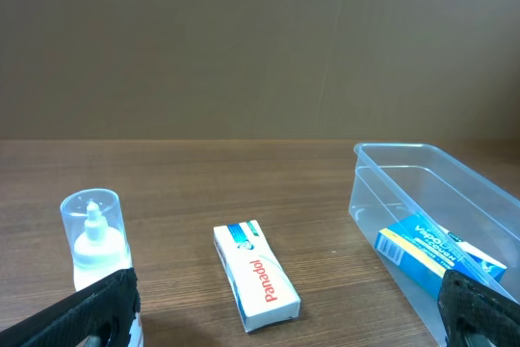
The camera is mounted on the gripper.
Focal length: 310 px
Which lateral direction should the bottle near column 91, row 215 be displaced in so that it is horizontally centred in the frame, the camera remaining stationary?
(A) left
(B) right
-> (B) right
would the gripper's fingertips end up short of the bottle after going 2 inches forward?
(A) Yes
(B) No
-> (A) Yes
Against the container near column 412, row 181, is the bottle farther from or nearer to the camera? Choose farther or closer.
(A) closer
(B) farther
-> (A) closer
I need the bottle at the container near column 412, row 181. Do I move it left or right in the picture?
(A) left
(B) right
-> (B) right
